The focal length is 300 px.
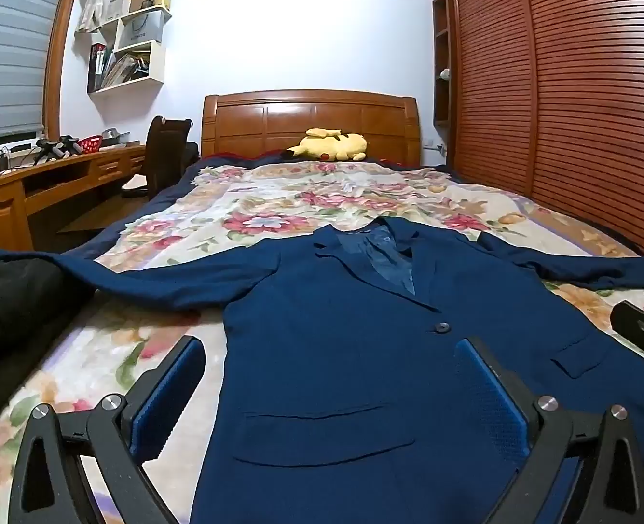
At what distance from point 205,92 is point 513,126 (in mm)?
1787

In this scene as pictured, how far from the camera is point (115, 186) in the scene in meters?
1.355

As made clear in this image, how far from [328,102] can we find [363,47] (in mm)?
494

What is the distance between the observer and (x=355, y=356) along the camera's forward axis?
0.886ft

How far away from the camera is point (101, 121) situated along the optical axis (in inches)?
59.73

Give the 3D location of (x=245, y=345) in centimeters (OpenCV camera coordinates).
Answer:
(-7.4, 8.1, 27.7)

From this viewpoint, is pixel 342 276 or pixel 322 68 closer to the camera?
pixel 342 276

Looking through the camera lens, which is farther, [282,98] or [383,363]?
[282,98]

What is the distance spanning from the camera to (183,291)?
32.0 cm

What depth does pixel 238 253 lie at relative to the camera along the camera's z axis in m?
0.444

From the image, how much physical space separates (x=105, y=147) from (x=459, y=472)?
2240 mm

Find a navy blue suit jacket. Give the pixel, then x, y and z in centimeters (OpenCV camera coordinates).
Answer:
(360, 343), at (3.8, 8.1, 28.8)

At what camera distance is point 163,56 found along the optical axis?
1432 mm

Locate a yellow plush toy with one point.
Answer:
(330, 144)

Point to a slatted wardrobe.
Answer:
[577, 101]

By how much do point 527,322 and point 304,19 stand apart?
6.856ft

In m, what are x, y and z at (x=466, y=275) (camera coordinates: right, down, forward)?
(0.219, 0.021, 0.415)

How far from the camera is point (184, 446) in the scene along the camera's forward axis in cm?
17.3

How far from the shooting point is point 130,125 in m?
1.625

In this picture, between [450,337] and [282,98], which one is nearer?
[450,337]
